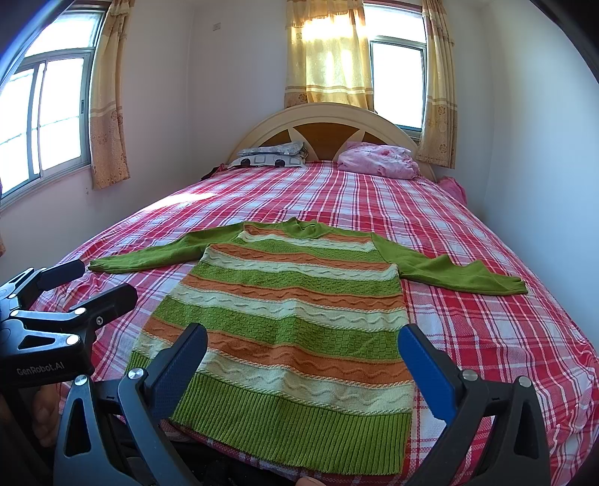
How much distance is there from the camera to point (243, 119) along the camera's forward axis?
1.80 metres

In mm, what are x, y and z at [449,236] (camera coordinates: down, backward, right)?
(-64, -592, 445)

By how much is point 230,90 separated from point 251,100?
259mm

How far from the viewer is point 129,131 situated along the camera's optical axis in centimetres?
119.4

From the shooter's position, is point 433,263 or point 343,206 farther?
point 343,206

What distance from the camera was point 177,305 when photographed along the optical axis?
1.117ft

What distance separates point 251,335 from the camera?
28.8 centimetres

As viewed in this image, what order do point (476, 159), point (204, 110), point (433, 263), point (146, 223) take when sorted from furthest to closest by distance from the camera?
point (204, 110) > point (476, 159) > point (146, 223) > point (433, 263)

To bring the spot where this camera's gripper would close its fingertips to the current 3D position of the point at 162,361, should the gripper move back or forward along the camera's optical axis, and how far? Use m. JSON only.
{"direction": "back", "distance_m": 0.057}

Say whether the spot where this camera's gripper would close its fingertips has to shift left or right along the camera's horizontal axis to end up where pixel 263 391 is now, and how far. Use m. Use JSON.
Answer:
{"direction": "left", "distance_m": 0.043}

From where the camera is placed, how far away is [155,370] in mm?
66

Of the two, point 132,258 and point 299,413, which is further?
point 132,258

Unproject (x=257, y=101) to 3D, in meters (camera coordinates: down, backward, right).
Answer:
(-1.415, -1.707, -0.397)

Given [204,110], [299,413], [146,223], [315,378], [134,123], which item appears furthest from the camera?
[204,110]

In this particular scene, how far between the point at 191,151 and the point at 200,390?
7.887ft

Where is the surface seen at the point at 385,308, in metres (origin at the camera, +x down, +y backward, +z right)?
(0.078, -0.326, 0.126)

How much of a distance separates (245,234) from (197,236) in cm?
12.7

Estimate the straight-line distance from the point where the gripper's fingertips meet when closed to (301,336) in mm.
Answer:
164

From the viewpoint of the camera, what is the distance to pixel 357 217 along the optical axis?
683 millimetres

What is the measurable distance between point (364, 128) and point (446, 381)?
194.9cm

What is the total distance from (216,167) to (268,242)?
6.105 feet

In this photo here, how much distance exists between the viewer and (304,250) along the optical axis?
0.50 meters

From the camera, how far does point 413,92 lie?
1454mm

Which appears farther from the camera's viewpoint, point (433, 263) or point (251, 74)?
point (251, 74)

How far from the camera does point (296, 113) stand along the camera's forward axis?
1.67 metres

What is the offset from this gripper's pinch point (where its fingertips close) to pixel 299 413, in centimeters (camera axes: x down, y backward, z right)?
(13.0, -7.5, -0.3)

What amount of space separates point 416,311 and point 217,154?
2239 millimetres
